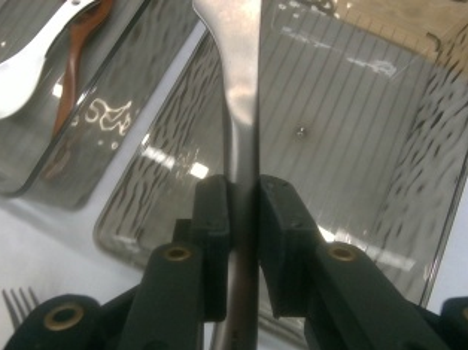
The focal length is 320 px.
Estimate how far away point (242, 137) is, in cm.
8.8
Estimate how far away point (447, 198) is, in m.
0.163
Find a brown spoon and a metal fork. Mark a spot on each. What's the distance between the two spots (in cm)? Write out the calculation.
Brown spoon: pixel (93, 18), depth ≈ 24.7 cm
Metal fork: pixel (21, 301), depth ≈ 22.0 cm
Gap in the image plane ≈ 21.1 cm
Depth gap = 24.7 - 22.0 = 2.7 cm
Straight-line distance = √(gap in the image plane² + depth gap²) = √(21.1² + 2.7²) = 21.3 cm
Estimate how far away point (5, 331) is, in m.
0.216
